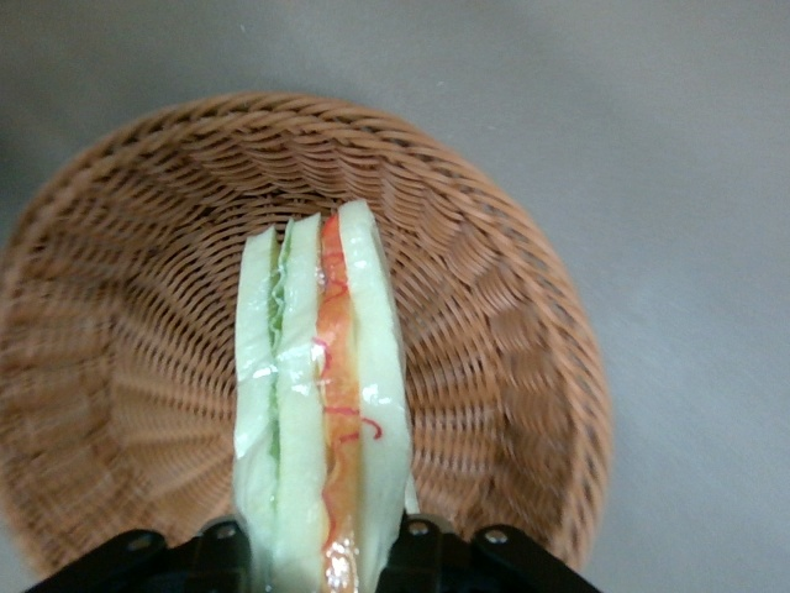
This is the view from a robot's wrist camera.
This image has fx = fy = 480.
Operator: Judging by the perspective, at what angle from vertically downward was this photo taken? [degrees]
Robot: 10 deg
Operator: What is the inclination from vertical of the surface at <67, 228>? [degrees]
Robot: 33 deg
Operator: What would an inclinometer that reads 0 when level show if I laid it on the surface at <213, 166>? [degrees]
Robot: 59 deg
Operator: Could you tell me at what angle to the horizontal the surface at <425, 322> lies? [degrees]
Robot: 3 deg
